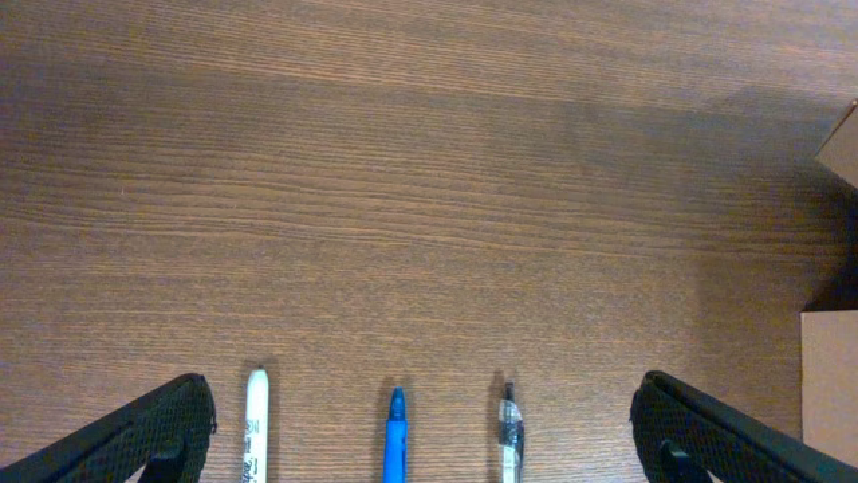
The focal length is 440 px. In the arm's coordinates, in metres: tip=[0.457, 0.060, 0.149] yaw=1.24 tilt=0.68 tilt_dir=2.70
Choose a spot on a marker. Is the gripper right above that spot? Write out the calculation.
Marker: at (258, 435)
Where the gripper would land: (403, 361)
Gap right in the image ~ -0.076 m
Gap up in the image ~ -0.038 m
Image right, in the arm's axes = (cos(yaw), sin(yaw)) = (cos(1.24), sin(1.24)) = (0.325, 0.946)
Image up, in the arm's axes = (-sin(yaw), cos(yaw)) = (-0.946, 0.325)
Move = gap right * image right + gap up * image up = -0.076 * (0.325, 0.946) + (-0.038) * (-0.946, 0.325) = (0.011, -0.084) m
Target = tip + move = (0.457, 0.060) + (0.011, -0.084) = (0.468, -0.024) m
Length of the move = sqrt(0.011**2 + (-0.084)**2) = 0.085 m
Lined up (within 0.02 m)? 0.085 >= 0.02, so no
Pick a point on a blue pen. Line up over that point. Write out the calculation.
Blue pen: at (397, 444)
Where the gripper would land: (403, 361)
Gap right in the image ~ -0.002 m
Gap up in the image ~ -0.042 m
Image right, in the arm's axes = (cos(yaw), sin(yaw)) = (cos(1.24), sin(1.24)) = (0.325, 0.946)
Image up, in the arm's axes = (-sin(yaw), cos(yaw)) = (-0.946, 0.325)
Move = gap right * image right + gap up * image up = -0.002 * (0.325, 0.946) + (-0.042) * (-0.946, 0.325) = (0.039, -0.016) m
Target = tip + move = (0.457, 0.060) + (0.039, -0.016) = (0.496, 0.044) m
Length of the move = sqrt(0.039**2 + (-0.016)**2) = 0.042 m
Lined up before moving (within 0.02 m)? 0.042 >= 0.02, so no
